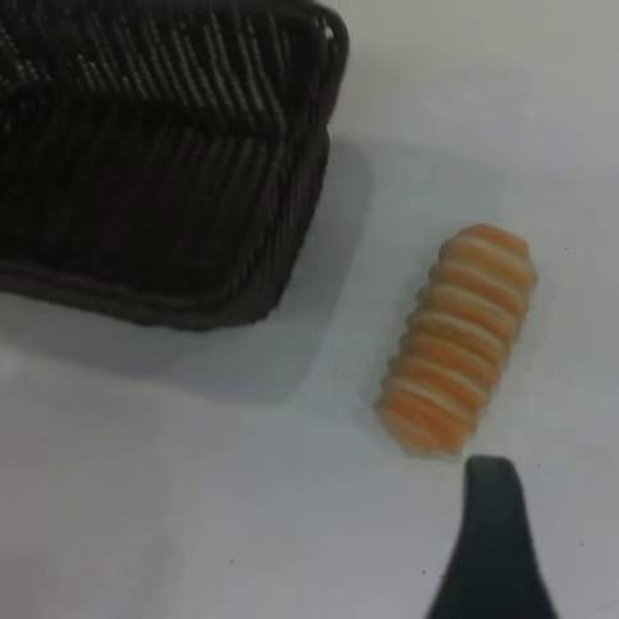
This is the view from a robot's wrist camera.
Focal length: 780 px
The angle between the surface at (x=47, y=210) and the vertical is 88 deg.
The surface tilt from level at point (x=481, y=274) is 10 deg.
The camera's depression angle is 64 deg.
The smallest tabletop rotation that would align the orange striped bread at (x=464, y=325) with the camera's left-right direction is 64 deg.
